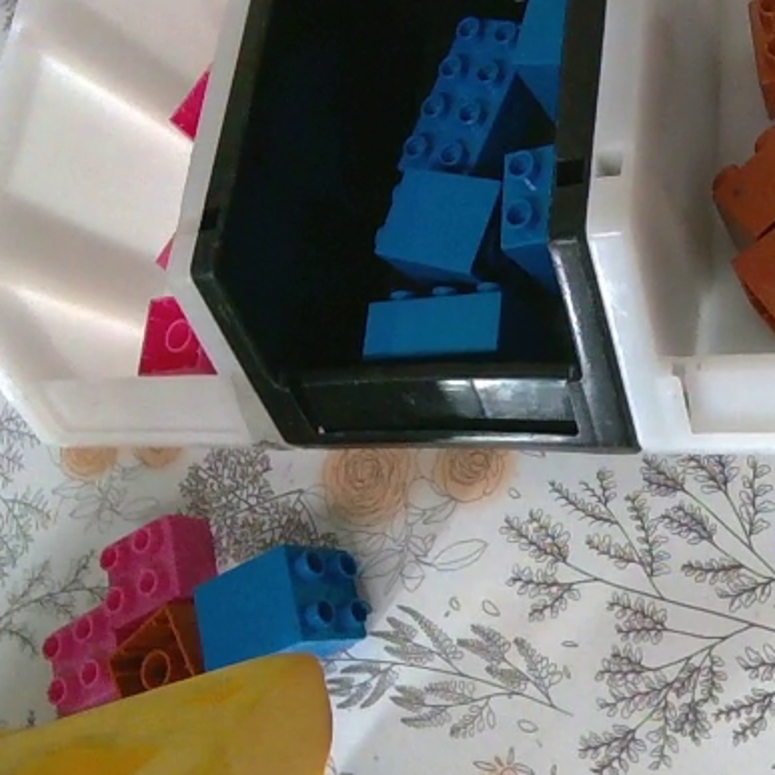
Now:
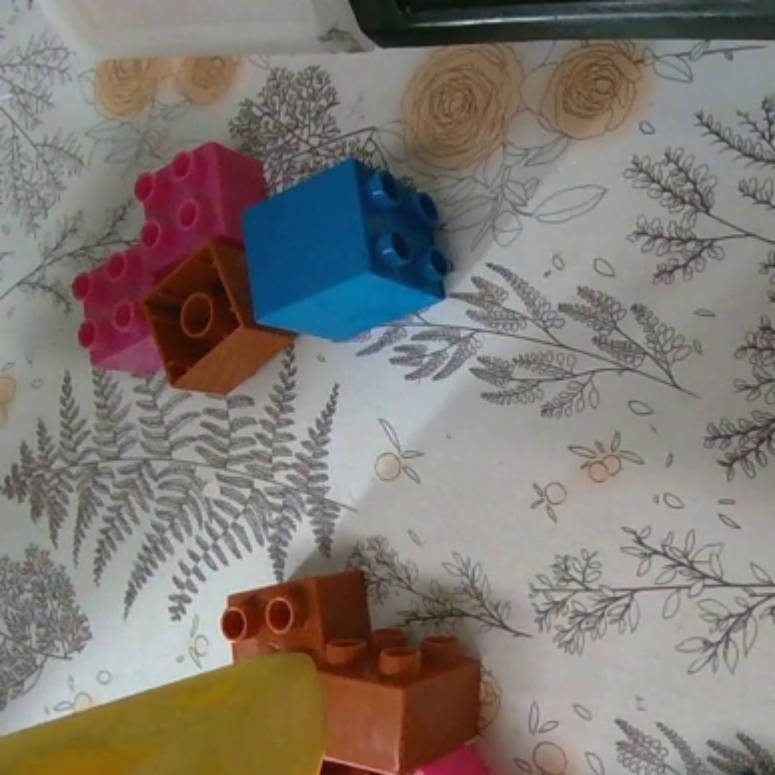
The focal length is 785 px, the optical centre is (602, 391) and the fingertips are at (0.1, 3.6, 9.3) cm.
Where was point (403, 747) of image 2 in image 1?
out of view
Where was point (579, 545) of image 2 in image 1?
out of view
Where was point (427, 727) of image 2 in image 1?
out of view
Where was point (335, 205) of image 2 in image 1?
[270, 583]
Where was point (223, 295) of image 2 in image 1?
[178, 652]
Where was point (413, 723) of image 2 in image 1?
out of view
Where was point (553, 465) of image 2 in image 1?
out of view
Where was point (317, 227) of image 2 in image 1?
[256, 599]
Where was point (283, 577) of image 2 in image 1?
out of view
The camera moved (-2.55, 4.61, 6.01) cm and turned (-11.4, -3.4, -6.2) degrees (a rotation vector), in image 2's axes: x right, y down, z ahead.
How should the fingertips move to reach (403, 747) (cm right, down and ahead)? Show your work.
In image 1: out of view, so can't triangulate
Depth ~ 17.1 cm
Right of the camera = (x - centre x) * depth / focal length = (403 - 602) * 17.1 / 785 = -4.3 cm
Down from the camera = (y - centre y) * depth / focal length = (747 - 391) * 17.1 / 785 = 7.8 cm
From the fingertips = (right, down, depth) - fingertips = (-4.3, 7.8, 17.1) - (0.1, 3.6, 9.3) = (-4.4, 4.2, 7.8) cm
Would closing now pinch that exact spot? no
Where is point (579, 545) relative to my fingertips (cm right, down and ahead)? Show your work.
In image 1: out of view, so can't triangulate
Depth ~ 19.2 cm
Right of the camera = (x - centre x) * depth / focal length = (579 - 602) * 19.2 / 785 = -0.6 cm
Down from the camera = (y - centre y) * depth / focal length = (545 - 391) * 19.2 / 785 = 3.8 cm
From the fingertips = (right, down, depth) - fingertips = (-0.6, 3.8, 19.2) - (0.1, 3.6, 9.3) = (-0.7, 0.2, 9.9) cm
Would closing now pinch that exact spot? no
